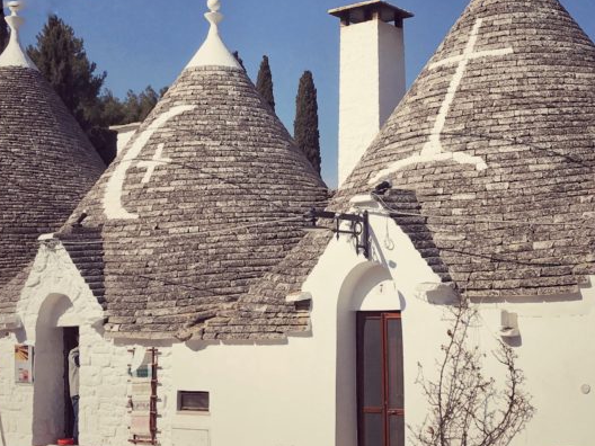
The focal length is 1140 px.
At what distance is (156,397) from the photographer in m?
17.6

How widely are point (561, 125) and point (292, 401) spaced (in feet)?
17.1

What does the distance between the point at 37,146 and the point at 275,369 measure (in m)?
10.5

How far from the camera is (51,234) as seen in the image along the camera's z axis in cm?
1940

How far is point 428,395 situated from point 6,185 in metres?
12.5

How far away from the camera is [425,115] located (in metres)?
16.3

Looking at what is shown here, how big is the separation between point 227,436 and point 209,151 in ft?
18.4

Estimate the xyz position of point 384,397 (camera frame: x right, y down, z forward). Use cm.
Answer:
(117, 232, 1532)

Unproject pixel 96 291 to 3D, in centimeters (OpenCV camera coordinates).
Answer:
(-326, 110, 1860)

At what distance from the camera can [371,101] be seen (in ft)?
65.6

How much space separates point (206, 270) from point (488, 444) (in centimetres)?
645

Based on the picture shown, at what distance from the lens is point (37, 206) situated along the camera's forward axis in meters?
23.5

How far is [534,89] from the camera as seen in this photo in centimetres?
1559

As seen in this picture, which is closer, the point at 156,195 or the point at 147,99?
the point at 156,195

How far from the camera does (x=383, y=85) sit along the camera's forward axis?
20009mm

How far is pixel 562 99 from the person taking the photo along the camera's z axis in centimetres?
1542

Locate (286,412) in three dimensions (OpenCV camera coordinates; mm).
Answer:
(-143, 2591, 15752)

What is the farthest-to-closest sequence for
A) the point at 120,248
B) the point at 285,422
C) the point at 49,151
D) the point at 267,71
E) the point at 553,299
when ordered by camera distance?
the point at 267,71 > the point at 49,151 > the point at 120,248 > the point at 285,422 > the point at 553,299

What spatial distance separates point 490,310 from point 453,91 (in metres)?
3.89

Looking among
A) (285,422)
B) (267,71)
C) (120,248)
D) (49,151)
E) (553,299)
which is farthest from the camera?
(267,71)

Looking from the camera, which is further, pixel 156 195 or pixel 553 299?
pixel 156 195

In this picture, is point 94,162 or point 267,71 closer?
point 94,162

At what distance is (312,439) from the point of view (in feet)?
50.6
